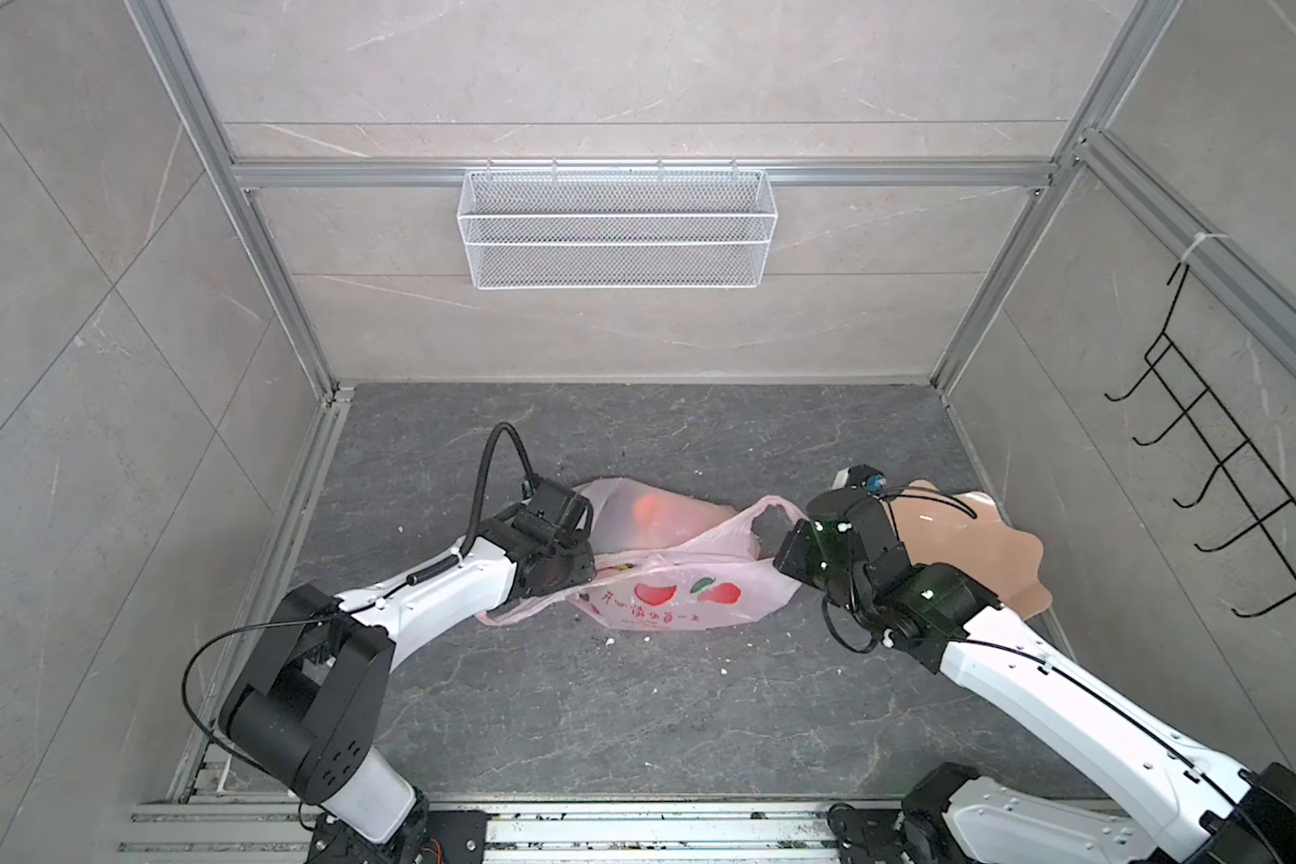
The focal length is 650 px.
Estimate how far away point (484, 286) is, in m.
0.972
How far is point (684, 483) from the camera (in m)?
1.092
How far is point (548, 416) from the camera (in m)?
1.187
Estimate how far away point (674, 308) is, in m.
1.147
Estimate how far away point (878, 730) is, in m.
0.837
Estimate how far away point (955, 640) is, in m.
0.519
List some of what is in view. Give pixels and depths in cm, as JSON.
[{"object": "white wire mesh basket", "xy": [521, 239], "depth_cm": 95.5}]
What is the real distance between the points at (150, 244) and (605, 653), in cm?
78.4
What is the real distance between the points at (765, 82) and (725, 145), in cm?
9.3
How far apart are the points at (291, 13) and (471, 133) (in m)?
0.246
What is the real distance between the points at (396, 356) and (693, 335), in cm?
55.9
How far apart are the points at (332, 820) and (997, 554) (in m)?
0.969
